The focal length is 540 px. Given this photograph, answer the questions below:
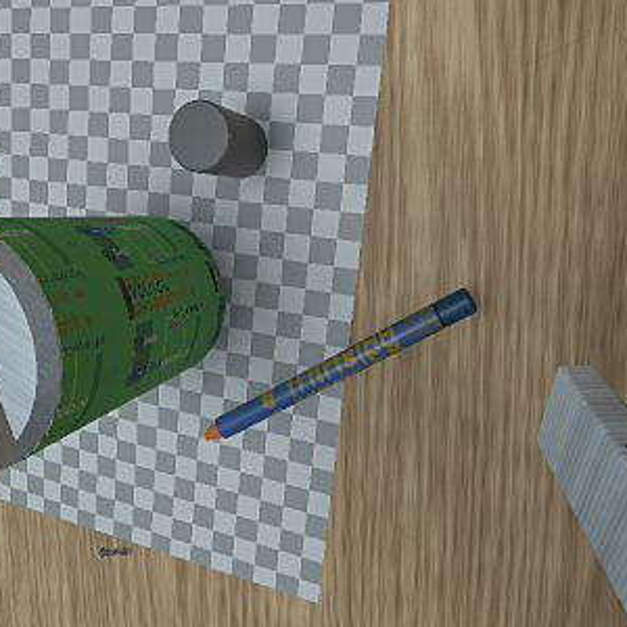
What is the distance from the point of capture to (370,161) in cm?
21.4

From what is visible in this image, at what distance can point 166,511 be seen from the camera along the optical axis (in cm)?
27.1

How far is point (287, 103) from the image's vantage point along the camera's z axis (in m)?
0.218

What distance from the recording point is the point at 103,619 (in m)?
0.295

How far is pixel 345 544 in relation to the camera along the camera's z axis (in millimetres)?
246

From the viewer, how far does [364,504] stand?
241 mm

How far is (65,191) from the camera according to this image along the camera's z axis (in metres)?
0.254

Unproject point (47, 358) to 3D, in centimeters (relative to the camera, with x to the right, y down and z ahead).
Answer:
(-7.0, 1.2, 13.9)

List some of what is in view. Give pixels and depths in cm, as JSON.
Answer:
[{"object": "can", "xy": [38, 314], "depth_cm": 13.7}, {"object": "pen", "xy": [345, 364], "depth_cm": 22.0}, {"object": "cylinder", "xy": [216, 141], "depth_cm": 19.0}]

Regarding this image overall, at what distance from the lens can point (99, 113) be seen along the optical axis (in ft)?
0.795
